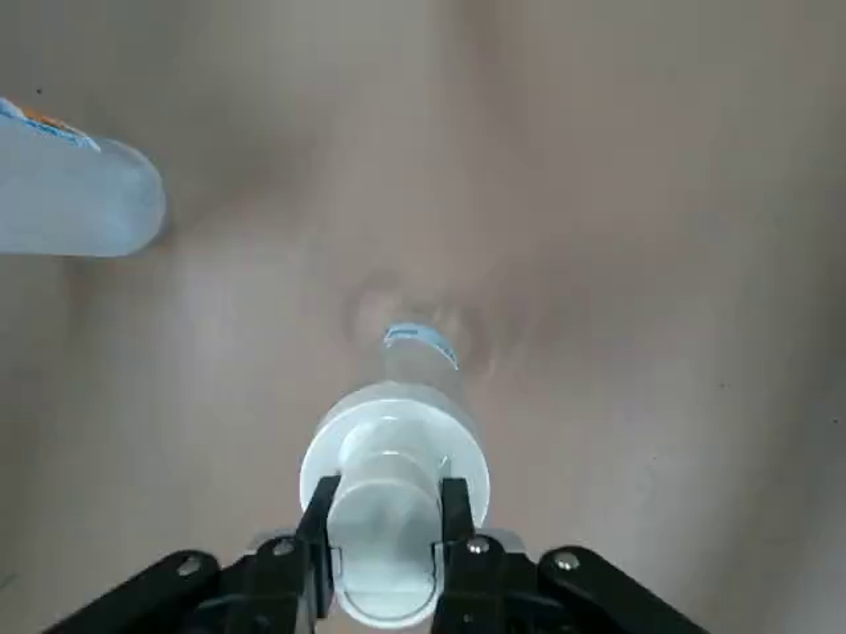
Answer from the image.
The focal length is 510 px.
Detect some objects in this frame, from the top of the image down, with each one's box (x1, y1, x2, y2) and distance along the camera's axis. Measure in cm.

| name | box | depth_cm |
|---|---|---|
| translucent plastic bottle | [0, 99, 165, 256] | 28.6 |
| translucent plastic bottle | [300, 324, 490, 629] | 15.1 |

